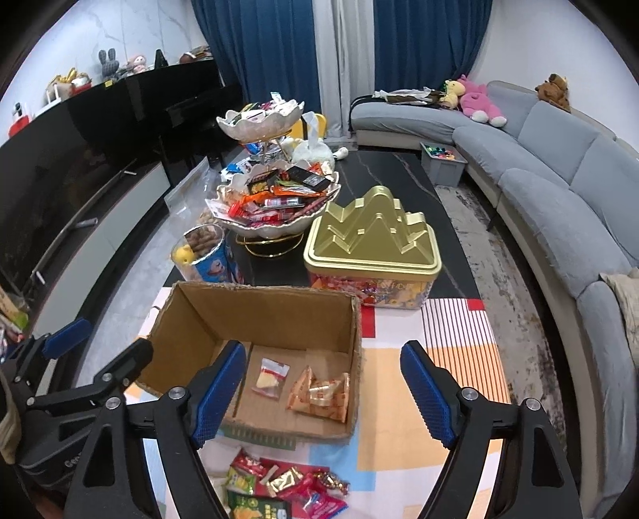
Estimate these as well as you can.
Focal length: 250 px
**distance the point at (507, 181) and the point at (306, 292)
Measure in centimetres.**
113.1 centimetres

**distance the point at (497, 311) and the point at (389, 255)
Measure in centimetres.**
79.2 centimetres

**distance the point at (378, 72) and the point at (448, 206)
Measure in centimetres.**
162.9 centimetres

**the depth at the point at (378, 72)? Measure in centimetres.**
174.4 centimetres

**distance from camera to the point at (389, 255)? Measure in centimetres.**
33.8 centimetres

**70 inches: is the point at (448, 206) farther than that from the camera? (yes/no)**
No

